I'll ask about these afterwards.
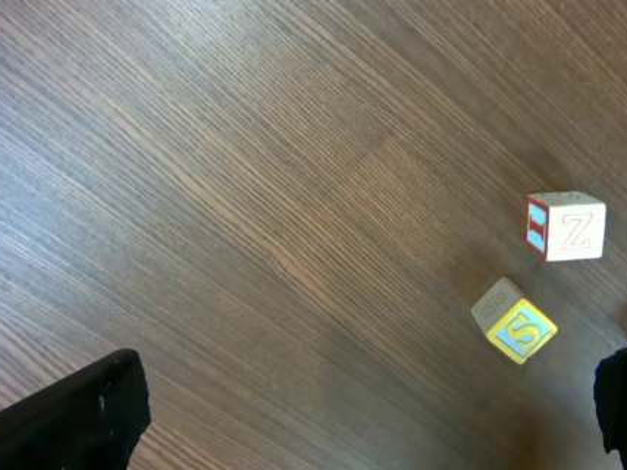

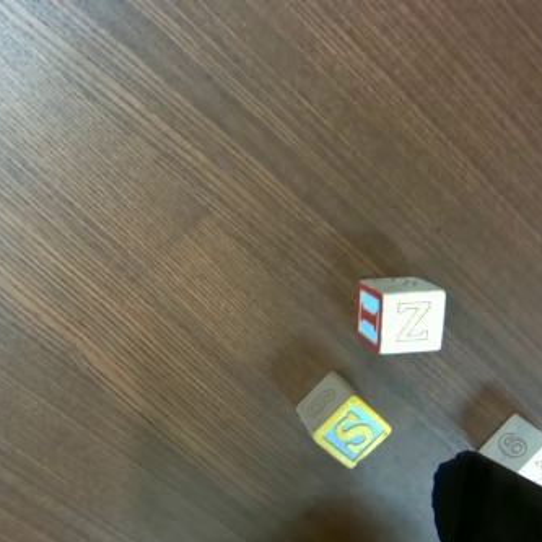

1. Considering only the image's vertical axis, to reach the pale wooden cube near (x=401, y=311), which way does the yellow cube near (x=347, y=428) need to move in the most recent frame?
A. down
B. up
B.
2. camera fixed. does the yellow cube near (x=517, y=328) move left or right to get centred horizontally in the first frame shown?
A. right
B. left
B.
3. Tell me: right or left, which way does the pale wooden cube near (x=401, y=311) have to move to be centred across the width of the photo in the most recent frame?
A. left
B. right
A.
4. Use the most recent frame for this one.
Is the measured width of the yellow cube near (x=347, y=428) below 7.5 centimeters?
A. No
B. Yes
B.
